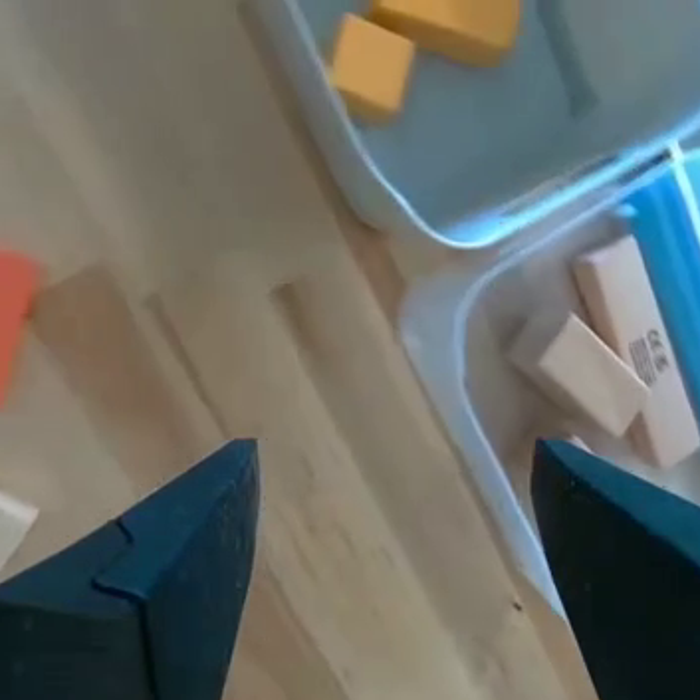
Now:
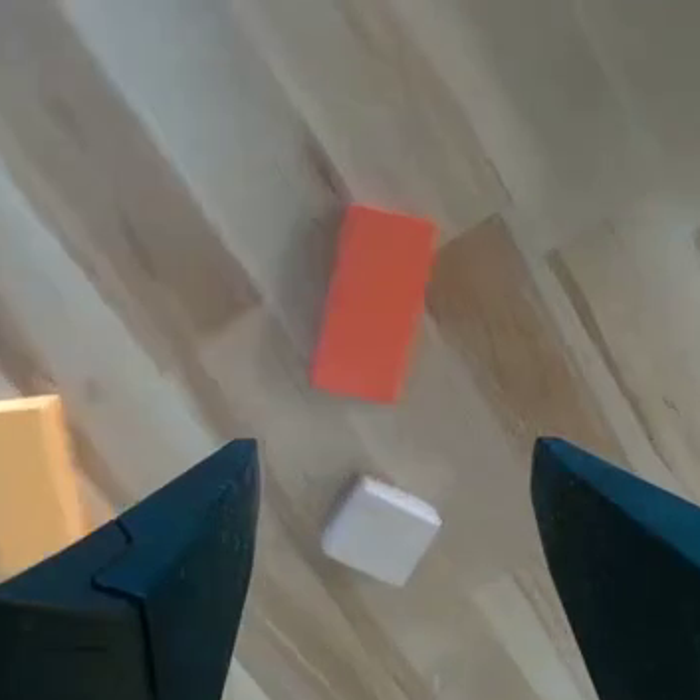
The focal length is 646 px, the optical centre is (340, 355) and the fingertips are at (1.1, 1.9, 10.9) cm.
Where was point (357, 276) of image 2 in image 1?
out of view
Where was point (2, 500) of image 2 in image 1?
out of view
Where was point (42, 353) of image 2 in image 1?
out of view
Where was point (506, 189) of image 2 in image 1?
[109, 242]
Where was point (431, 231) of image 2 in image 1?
[39, 269]
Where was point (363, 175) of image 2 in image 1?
out of view
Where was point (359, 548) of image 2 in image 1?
out of view
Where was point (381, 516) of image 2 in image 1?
out of view
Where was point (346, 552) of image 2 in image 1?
out of view
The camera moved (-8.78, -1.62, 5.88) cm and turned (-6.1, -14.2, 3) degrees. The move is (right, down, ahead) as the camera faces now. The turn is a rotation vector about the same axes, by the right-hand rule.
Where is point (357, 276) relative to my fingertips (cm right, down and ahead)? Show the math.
Same point in image 1: out of view, so can't triangulate
Depth by eye ≈ 20.4 cm
Right of the camera = (x − centre x) × depth / focal length = (357 − 340) × 20.4 / 646 = 0.5 cm
Down from the camera = (y − centre y) × depth / focal length = (276 − 355) × 20.4 / 646 = -2.5 cm
Offset = (right, down, depth) − fingertips = (0.5, -2.5, 20.4) − (1.1, 1.9, 10.9) = (-0.6, -4.4, 9.5) cm
Between the fingers? no
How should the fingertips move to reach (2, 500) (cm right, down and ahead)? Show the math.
Same point in image 1: out of view, so can't triangulate
Depth by eye ≈ 21.3 cm
Right of the camera = (x − centre x) × depth / focal length = (2 − 340) × 21.3 / 646 = -11.1 cm
Down from the camera = (y − centre y) × depth / focal length = (500 − 355) × 21.3 / 646 = 4.8 cm
Offset = (right, down, depth) − fingertips = (-11.1, 4.8, 21.3) − (1.1, 1.9, 10.9) = (-12.2, 2.9, 10.4) cm
Between the fingers? no
